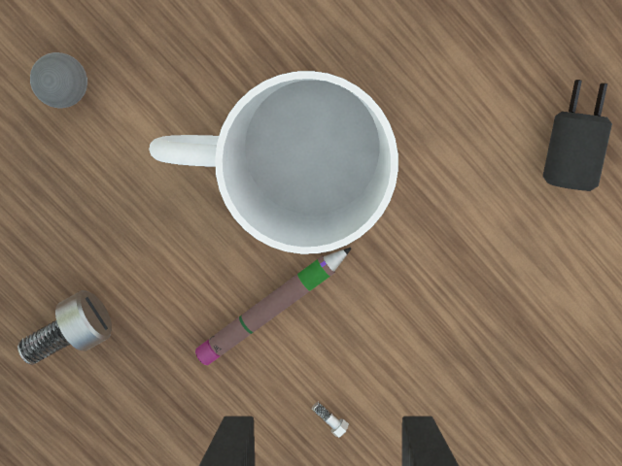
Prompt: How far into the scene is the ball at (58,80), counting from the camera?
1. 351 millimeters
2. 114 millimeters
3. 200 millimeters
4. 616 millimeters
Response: 1

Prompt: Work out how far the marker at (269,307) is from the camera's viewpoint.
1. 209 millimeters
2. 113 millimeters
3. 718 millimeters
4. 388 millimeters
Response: 4

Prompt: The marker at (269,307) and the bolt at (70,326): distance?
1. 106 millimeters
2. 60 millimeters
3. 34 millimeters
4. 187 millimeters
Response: 1

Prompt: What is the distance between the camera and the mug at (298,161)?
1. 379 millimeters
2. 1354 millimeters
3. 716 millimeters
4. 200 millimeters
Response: 1

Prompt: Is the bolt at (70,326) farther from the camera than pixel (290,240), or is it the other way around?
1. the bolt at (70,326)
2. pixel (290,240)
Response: 1

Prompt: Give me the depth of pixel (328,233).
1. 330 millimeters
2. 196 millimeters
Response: 1

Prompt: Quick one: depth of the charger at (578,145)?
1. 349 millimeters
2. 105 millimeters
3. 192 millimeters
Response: 1

